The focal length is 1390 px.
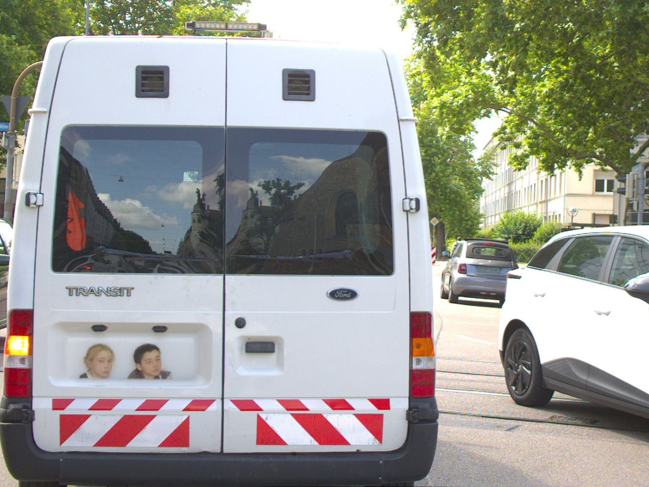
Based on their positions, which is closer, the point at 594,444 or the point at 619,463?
the point at 619,463

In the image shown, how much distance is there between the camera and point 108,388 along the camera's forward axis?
5.91m

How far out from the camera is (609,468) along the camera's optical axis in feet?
28.6

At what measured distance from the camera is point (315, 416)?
5.90 m

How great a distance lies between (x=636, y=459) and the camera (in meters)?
9.09

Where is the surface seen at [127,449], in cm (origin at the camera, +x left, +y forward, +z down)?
(83, 588, 86)

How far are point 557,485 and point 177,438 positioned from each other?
3.03 m

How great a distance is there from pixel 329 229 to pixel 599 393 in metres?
2.72

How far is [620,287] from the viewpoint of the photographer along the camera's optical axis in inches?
417

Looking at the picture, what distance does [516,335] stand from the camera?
1162cm

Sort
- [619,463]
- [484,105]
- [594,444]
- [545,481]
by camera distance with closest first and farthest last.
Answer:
[545,481] → [619,463] → [594,444] → [484,105]

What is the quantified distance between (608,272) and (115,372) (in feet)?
18.1

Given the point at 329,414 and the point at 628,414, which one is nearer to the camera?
the point at 329,414

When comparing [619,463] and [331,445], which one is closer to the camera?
[331,445]

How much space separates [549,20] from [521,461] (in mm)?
27839

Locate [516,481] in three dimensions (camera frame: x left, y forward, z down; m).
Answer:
(-1.13, 8.16, 1.39)

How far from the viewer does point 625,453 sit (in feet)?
30.5

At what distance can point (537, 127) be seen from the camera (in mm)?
65228

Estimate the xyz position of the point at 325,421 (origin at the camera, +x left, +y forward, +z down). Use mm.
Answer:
(-4, 5903, 752)

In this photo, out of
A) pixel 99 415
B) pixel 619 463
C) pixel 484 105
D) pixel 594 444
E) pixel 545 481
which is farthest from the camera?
pixel 484 105

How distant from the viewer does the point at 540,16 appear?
3597 cm

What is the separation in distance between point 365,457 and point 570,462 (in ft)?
10.8

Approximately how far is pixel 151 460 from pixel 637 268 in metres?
5.72
